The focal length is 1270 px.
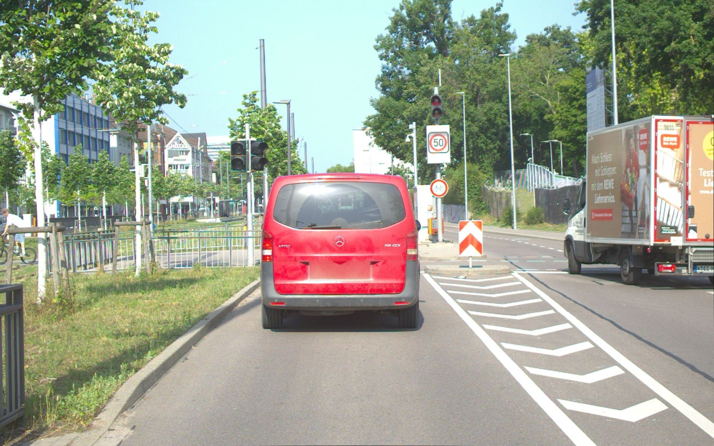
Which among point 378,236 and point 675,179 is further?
point 675,179

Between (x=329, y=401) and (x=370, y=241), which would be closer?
(x=329, y=401)

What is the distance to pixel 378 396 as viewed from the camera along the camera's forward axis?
10081 millimetres

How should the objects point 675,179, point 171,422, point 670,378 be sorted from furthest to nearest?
point 675,179
point 670,378
point 171,422

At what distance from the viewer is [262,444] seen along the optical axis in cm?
812

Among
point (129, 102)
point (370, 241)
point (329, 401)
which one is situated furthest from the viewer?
point (129, 102)

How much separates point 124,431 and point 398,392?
8.31 ft

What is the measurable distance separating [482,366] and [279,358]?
2014 millimetres

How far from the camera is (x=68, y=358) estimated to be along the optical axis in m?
11.8

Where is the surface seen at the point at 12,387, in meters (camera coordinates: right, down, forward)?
(-2.14, 1.05, 7.96)

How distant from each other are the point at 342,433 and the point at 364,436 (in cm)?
16

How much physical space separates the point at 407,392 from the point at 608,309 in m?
8.05

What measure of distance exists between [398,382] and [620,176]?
14525mm

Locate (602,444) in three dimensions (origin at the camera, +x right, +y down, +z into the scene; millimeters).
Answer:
(1551, 1407, 7987)

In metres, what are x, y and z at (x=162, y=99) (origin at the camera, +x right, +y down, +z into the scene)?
(-3.95, -2.45, 26.27)

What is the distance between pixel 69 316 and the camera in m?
16.4

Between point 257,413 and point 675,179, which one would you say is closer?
point 257,413

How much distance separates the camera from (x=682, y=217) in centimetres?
2189

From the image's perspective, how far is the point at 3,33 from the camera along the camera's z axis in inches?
663

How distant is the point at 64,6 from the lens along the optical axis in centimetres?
1745

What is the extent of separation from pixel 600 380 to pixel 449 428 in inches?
101

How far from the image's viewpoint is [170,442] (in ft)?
26.9

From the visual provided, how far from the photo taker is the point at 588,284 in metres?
23.2
